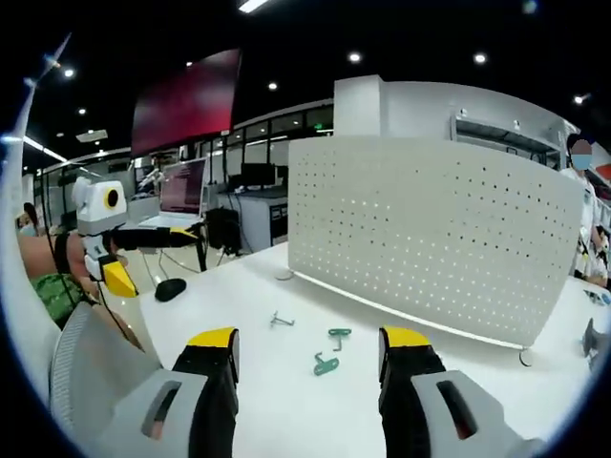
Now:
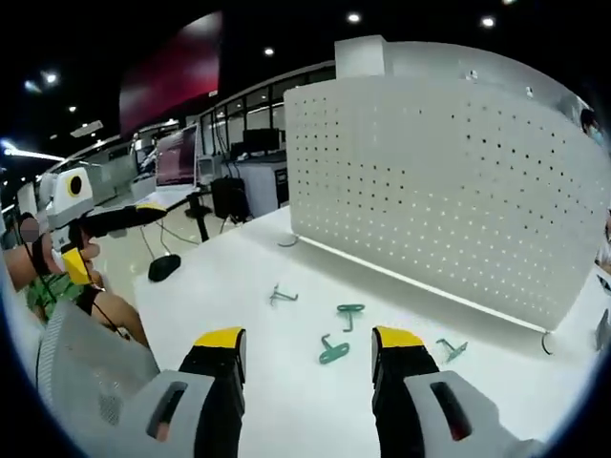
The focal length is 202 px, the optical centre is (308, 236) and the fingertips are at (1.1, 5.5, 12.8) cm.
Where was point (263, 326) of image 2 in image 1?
[263, 345]
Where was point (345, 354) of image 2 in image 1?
[335, 368]
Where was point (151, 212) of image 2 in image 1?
[182, 236]
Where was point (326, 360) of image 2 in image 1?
[320, 372]
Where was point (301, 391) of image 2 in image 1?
[297, 397]
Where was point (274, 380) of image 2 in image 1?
[272, 389]
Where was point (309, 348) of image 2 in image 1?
[304, 364]
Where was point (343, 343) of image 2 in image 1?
[333, 359]
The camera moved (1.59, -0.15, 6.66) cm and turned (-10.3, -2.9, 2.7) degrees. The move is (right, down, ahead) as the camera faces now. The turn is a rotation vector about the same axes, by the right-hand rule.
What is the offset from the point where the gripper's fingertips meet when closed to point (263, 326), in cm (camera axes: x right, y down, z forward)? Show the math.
Match in image 1: (263, 345)
Lens distortion: too large to triangulate
Depth ≈ 28.6 cm
Right of the camera ≈ -6.9 cm
Down from the camera ≈ 14.1 cm
Offset = (right, down, depth) − fingertips = (-6.9, 14.1, 28.6) − (1.1, 5.5, 12.8) = (-8.0, 8.6, 15.8) cm
Is that point where the fingertips would close? no
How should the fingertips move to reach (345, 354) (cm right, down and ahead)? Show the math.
Match in image 1: (335, 368)
Lens distortion: too large to triangulate
Depth ≈ 23.8 cm
Right of the camera ≈ 5.0 cm
Down from the camera ≈ 16.1 cm
Offset = (right, down, depth) − fingertips = (5.0, 16.1, 23.8) − (1.1, 5.5, 12.8) = (3.9, 10.6, 11.0) cm
Is that point where the fingertips would close? no
